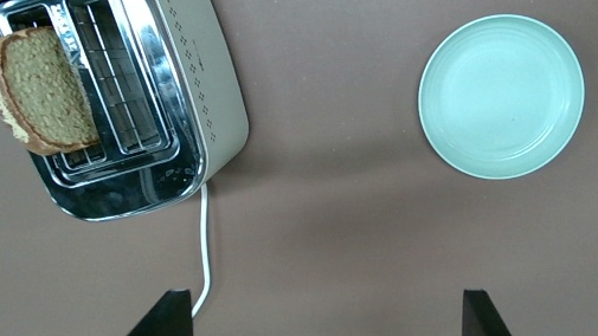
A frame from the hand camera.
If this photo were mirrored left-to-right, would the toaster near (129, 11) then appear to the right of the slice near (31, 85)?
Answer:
no
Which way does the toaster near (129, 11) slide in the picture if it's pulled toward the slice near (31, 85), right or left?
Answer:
left
